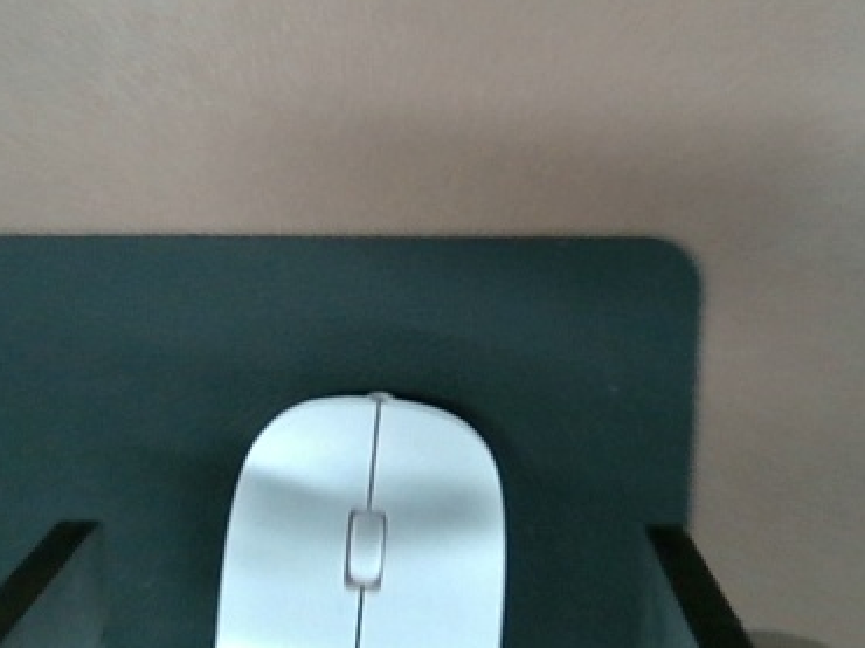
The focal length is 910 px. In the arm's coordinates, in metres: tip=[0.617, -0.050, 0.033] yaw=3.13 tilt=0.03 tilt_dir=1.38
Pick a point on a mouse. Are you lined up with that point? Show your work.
Mouse: at (365, 515)
Where the gripper would land: (378, 523)
Offset right in the image ≈ -0.003 m
Offset up in the image ≈ 0.002 m
Image right, in the arm's axes = (cos(yaw), sin(yaw)) = (cos(3.13), sin(3.13)) = (-1.000, 0.012)
Image up, in the arm's axes = (-sin(yaw), cos(yaw)) = (-0.012, -1.000)
Move = offset right * image right + offset up * image up = -0.003 * (-1.000, 0.012) + 0.002 * (-0.012, -1.000) = (0.003, -0.002) m
Target = tip + move = (0.617, -0.050) + (0.003, -0.002) = (0.620, -0.052) m
Length of the move = sqrt(0.003^2 + (-0.002)^2) = 0.004 m
Lined up (within 0.02 m)? 0.004 < 0.02, so yes
